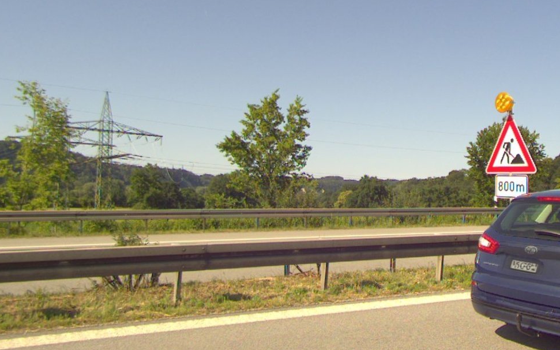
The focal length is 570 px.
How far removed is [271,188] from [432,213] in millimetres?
8474

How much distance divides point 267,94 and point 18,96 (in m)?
10.9

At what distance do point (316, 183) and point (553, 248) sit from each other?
2434 cm

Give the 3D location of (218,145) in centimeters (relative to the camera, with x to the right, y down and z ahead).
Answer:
(-292, -140, 2831)

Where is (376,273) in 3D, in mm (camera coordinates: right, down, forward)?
(1443, 1416, 8359)

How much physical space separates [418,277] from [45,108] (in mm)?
18811

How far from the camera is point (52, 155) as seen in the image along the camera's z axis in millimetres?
24076

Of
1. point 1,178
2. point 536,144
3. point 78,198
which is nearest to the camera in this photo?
point 78,198

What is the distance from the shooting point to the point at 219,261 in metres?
6.78

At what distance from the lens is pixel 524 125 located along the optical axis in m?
39.3

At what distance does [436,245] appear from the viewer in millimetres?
8057

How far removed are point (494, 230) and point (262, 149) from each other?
2392 cm

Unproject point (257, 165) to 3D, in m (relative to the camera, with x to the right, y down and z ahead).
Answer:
(-1.07, -0.47, 28.73)

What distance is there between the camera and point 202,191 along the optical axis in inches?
1157

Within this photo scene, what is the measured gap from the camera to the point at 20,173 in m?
23.2

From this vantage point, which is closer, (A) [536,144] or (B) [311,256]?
(B) [311,256]

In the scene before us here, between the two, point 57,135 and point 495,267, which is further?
point 57,135

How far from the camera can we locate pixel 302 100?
93.2 ft

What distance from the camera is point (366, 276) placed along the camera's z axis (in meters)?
8.14

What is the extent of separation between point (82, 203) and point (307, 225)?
27.2 feet

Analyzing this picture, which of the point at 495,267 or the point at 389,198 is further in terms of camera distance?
the point at 389,198

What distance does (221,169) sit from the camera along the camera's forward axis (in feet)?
94.6

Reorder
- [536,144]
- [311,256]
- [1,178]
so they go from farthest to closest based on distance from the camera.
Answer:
[536,144] → [1,178] → [311,256]
